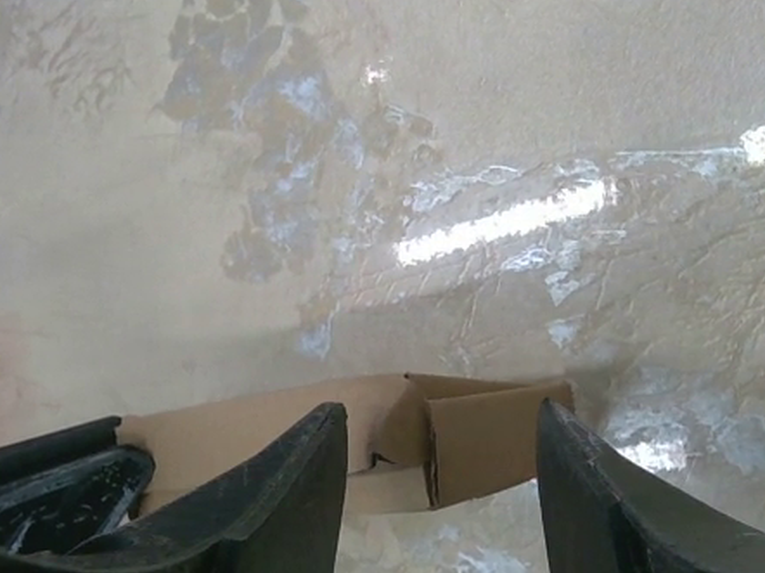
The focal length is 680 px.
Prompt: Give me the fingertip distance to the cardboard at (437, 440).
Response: 0.5 in

